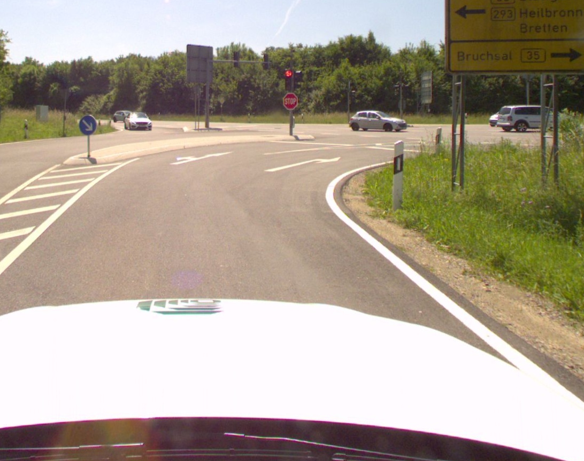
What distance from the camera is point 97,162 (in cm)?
1409

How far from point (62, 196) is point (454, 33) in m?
6.93

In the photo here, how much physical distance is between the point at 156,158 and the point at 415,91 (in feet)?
188

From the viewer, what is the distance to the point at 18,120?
2945 centimetres

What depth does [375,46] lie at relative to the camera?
76.1 meters

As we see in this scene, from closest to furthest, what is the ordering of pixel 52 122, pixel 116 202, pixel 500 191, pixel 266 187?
pixel 116 202, pixel 500 191, pixel 266 187, pixel 52 122

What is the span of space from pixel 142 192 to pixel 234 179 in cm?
251

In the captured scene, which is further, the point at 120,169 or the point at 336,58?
the point at 336,58

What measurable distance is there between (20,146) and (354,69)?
193ft

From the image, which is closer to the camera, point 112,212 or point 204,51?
point 112,212

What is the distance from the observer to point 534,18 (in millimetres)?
8466

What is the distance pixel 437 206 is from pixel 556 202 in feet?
4.65

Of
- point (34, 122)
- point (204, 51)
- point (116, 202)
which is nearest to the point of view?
point (116, 202)

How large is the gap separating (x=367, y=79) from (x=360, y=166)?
5949 cm

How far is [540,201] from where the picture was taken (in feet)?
25.8

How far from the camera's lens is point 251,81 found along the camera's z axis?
2948 inches

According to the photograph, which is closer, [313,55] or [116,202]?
[116,202]

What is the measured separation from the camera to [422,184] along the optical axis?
927cm

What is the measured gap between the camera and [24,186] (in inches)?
358

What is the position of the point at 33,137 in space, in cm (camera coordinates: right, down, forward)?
(-1349, -449, 2501)

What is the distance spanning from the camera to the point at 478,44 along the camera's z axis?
8.53 metres

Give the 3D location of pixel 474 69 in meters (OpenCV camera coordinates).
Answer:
(2.77, -2.49, 8.55)

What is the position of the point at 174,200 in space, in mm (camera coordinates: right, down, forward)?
(-1878, -426, 8199)
